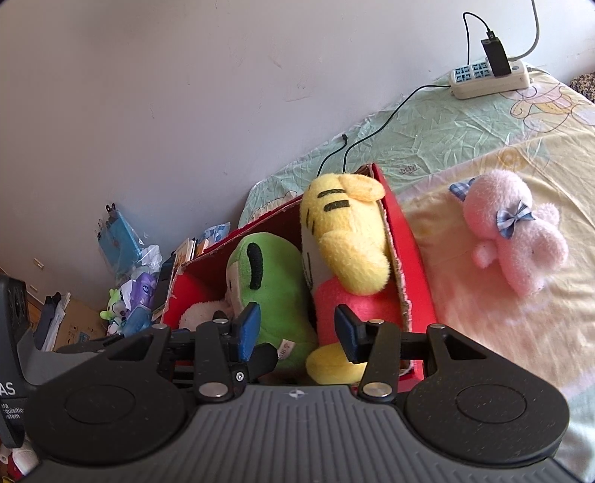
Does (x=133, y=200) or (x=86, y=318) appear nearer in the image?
(x=133, y=200)

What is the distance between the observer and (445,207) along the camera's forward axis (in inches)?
12.37

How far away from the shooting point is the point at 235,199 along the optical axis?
801 mm

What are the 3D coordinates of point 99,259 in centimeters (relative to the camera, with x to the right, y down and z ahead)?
(-90.6, 8.4, 104.5)

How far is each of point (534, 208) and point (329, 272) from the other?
0.26 meters

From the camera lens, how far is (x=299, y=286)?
222 millimetres

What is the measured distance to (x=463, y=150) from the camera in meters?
0.35

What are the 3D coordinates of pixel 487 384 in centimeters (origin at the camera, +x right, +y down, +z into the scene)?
(4.6, 3.5, 5.0)

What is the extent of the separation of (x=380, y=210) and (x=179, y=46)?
0.61 m

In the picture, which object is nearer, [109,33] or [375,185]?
[375,185]

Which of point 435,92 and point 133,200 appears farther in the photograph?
point 133,200

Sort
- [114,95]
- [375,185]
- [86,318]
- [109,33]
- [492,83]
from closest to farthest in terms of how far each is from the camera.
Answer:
[375,185]
[492,83]
[109,33]
[114,95]
[86,318]

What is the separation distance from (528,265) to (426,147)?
0.29 metres

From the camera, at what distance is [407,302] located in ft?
0.47

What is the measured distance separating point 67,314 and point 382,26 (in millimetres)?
1488

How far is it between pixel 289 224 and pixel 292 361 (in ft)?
0.49

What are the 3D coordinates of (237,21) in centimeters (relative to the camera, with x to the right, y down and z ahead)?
(-12.8, -46.9, 44.7)

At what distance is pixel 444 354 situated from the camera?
66 millimetres

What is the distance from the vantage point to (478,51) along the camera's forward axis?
0.44 meters

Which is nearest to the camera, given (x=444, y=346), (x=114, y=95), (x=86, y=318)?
(x=444, y=346)

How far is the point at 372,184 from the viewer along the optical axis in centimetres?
19.1

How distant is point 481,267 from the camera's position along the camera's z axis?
0.727 feet

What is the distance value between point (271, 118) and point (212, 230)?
1.160 feet
